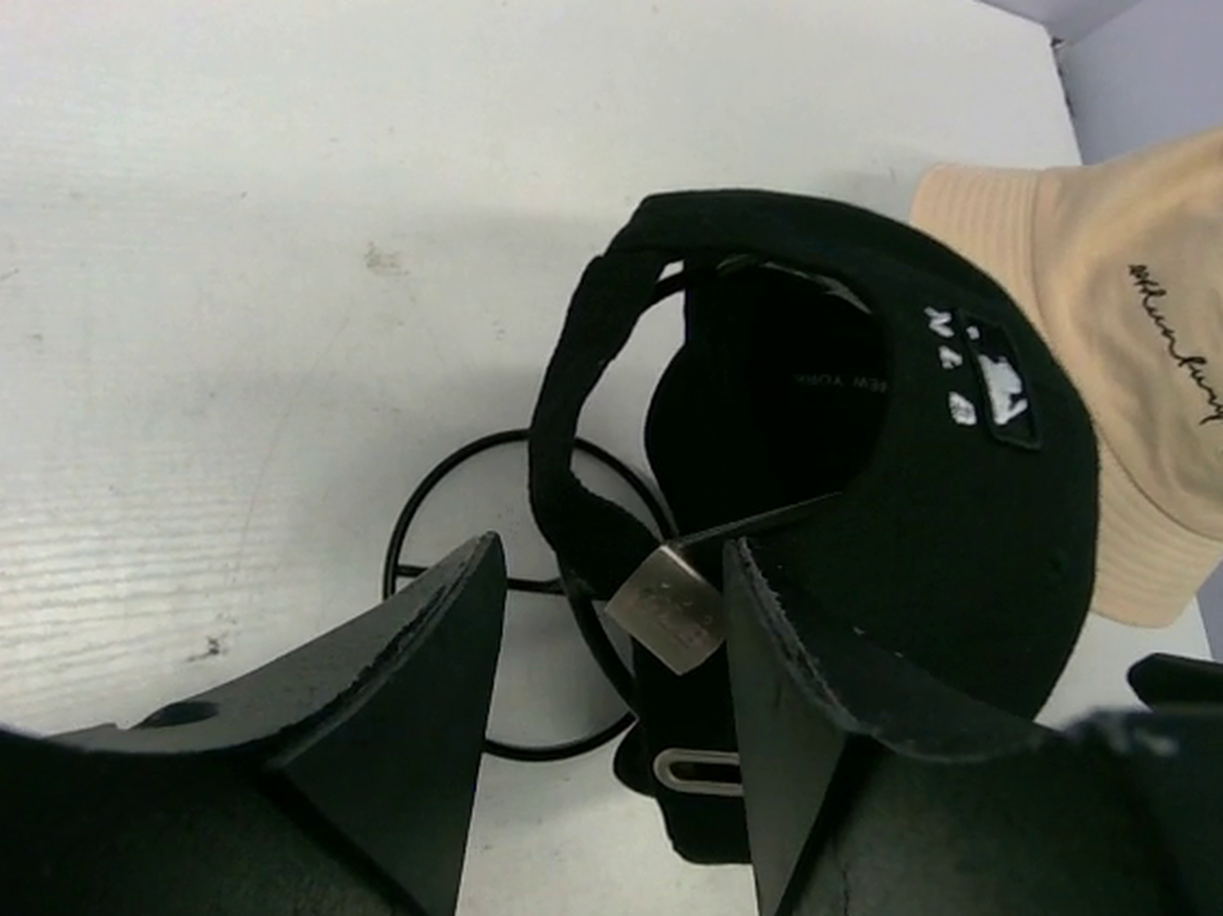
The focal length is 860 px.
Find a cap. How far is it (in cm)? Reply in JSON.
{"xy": [1176, 268], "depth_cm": 36.5}
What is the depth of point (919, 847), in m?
0.052
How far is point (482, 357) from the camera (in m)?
0.385
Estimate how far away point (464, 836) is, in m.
0.120
